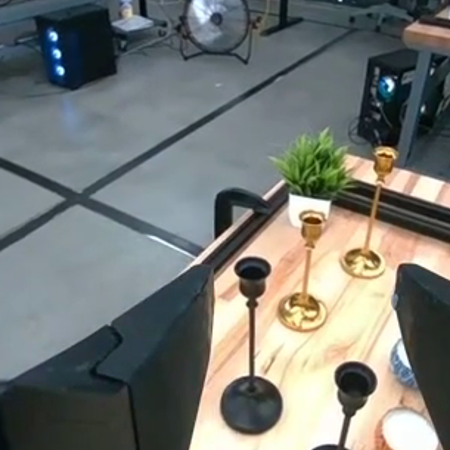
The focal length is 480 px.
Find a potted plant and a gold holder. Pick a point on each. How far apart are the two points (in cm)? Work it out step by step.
Potted plant: pixel (312, 163), depth ≈ 76.5 cm
Gold holder: pixel (360, 261), depth ≈ 77.1 cm
Gap in the image plane ≈ 17.7 cm
Depth gap = 77.1 - 76.5 = 0.6 cm
Total distance = sqrt(gap in the image plane^2 + depth gap^2) = sqrt(17.7^2 + 0.6^2) = 17.7 cm
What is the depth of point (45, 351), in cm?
166.8
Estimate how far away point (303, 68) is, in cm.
437.9
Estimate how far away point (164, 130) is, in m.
3.222
